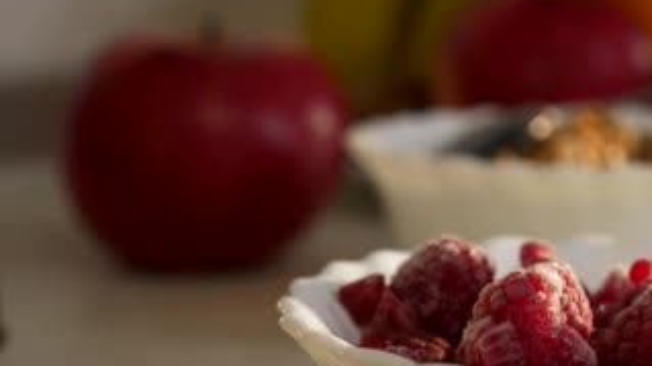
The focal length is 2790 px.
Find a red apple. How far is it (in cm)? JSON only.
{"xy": [203, 150], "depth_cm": 71.8}
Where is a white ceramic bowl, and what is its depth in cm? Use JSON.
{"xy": [601, 193], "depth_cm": 64.6}
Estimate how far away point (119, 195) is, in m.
0.724
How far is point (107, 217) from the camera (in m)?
0.728
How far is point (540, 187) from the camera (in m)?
0.648
